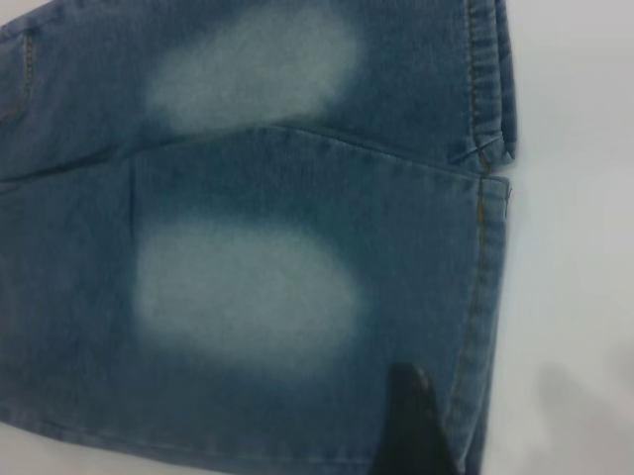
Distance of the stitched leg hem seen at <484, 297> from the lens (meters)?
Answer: About 0.358 m.
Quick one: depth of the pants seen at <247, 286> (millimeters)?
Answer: That's 404 mm.
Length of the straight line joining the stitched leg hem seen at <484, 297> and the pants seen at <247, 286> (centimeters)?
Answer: That's roughly 15.3 cm.
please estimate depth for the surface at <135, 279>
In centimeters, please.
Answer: The depth is 43.8 cm.
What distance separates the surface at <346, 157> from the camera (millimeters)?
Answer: The depth is 395 mm.
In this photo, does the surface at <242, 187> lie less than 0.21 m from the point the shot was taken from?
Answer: no
